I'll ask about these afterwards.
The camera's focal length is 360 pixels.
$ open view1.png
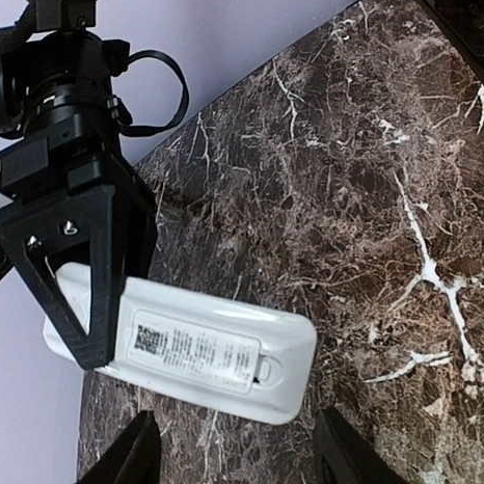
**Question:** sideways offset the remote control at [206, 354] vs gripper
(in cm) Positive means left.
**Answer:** 1.2

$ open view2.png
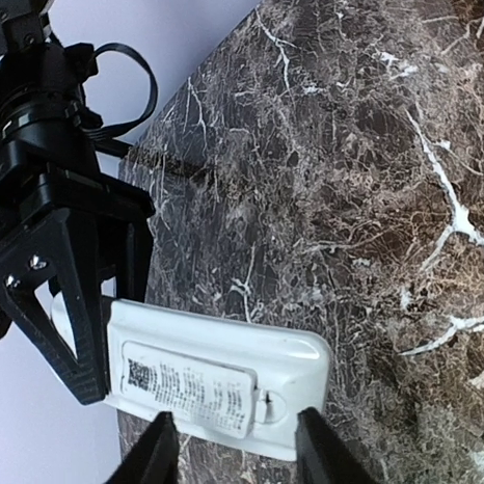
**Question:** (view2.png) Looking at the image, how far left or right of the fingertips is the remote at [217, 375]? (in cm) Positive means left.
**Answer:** 0.6

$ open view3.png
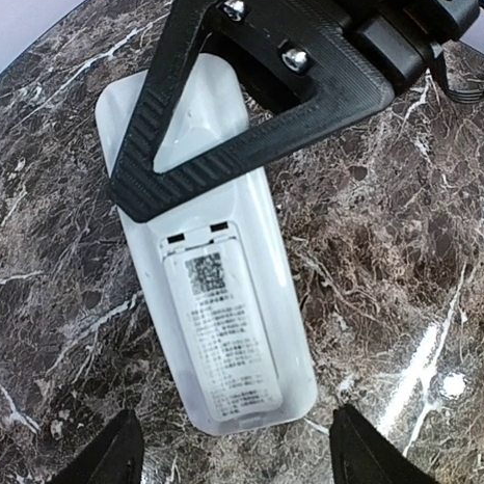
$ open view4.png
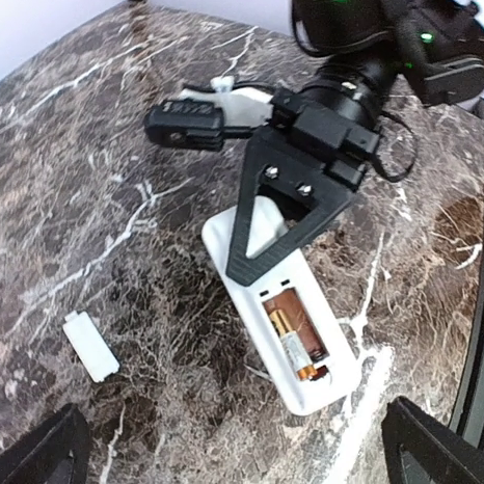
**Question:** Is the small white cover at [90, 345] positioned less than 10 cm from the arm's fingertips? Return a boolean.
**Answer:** False

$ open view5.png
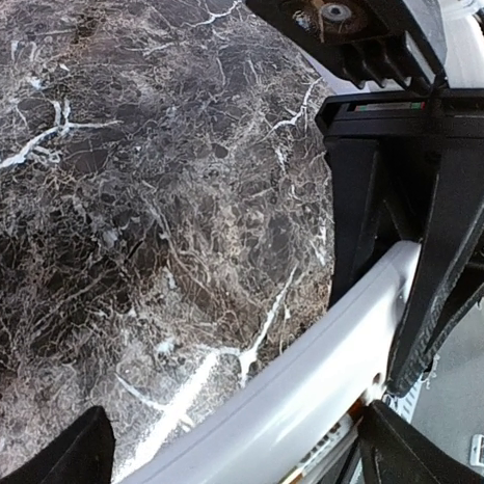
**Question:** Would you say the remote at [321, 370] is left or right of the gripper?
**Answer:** right

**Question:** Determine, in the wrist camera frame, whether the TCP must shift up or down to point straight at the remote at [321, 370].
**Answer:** up

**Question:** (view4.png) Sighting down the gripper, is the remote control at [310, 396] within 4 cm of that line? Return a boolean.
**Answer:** False

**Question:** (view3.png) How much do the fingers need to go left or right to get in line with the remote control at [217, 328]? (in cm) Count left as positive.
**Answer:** 0.6

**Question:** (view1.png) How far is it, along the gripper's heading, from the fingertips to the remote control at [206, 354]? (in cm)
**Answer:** 4.5

